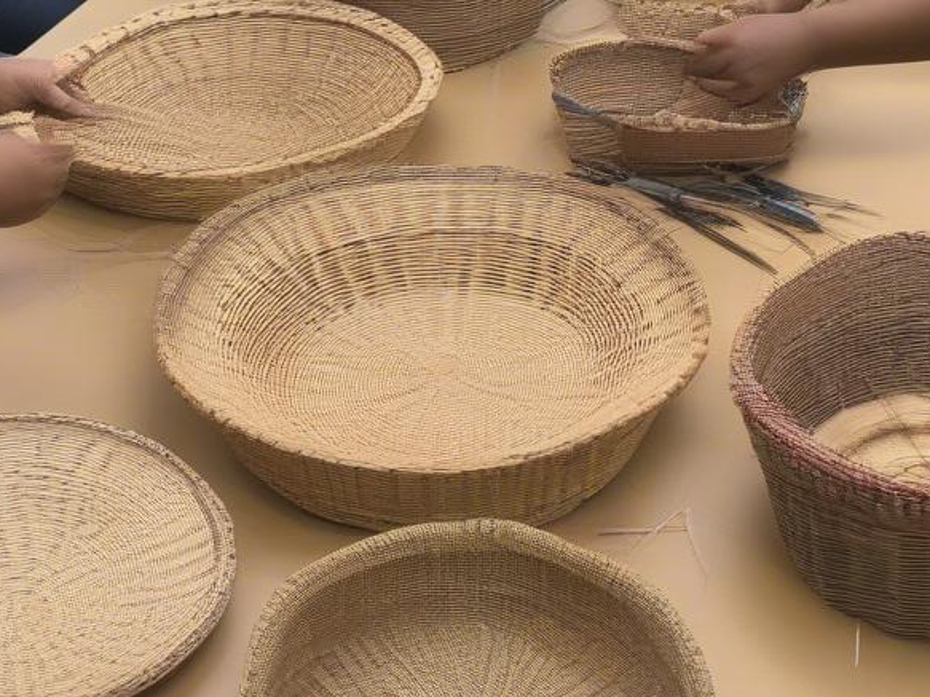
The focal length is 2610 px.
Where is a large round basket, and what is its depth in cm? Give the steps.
Position in the image: (431, 338)
Endpoints: (157, 338), (705, 343)
Apparent span = sqrt((705 - 157)**2 + (343 - 338)**2) = 548 px
True span ~ 46.0 cm
Depth = focal length * true span / apparent span = 2610 * 46.0 / 548 = 219.1 cm
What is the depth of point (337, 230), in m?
2.302
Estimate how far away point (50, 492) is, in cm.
203.8
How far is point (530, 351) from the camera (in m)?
2.193
